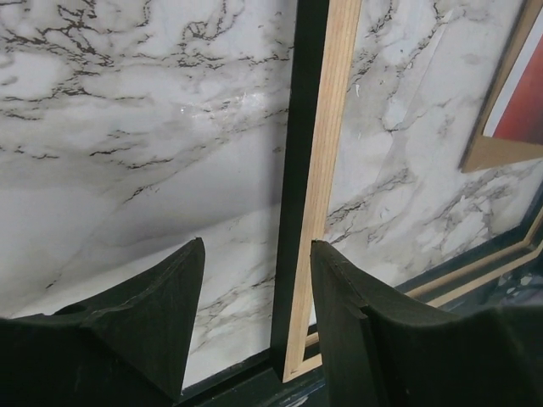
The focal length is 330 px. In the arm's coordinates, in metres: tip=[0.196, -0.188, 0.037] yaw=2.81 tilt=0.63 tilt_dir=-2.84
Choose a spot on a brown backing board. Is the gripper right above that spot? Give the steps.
Brown backing board: pixel (487, 152)
Where the gripper would land: (235, 223)
Offset right in the picture ~ 0.203 m
Offset up in the picture ~ 0.002 m
Picture right, in the arm's axes = (cos(yaw), sin(yaw)) = (cos(2.81), sin(2.81)) = (-0.946, 0.326)
Picture up, in the arm's axes = (-sin(yaw), cos(yaw)) = (-0.326, -0.946)
Move = offset right * picture right + offset up * picture up = 0.203 * (-0.946, 0.326) + 0.002 * (-0.326, -0.946) = (-0.193, 0.064) m
New position = tip + move = (0.196, -0.188) + (-0.193, 0.064) = (0.003, -0.124) m
Distance to move = sqrt((-0.193)**2 + 0.064**2) = 0.203 m
Lined up (within 0.02 m)? 0.203 >= 0.02, so no
